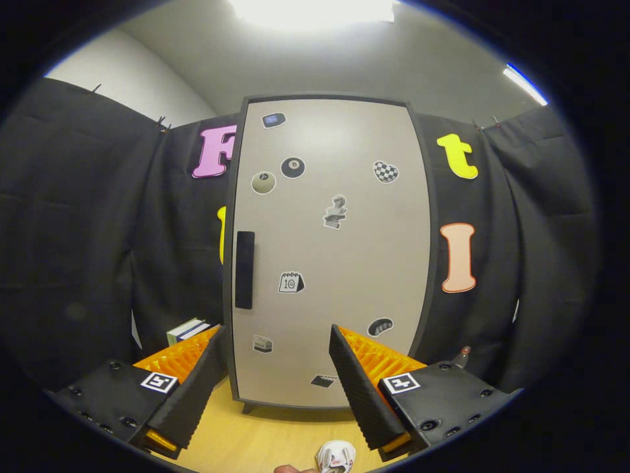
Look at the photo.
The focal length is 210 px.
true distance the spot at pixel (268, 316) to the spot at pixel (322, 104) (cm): 48.4
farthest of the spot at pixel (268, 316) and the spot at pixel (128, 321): spot at pixel (128, 321)
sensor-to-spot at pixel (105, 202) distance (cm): 62.6
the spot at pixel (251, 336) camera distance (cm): 34.4
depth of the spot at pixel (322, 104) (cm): 36.5
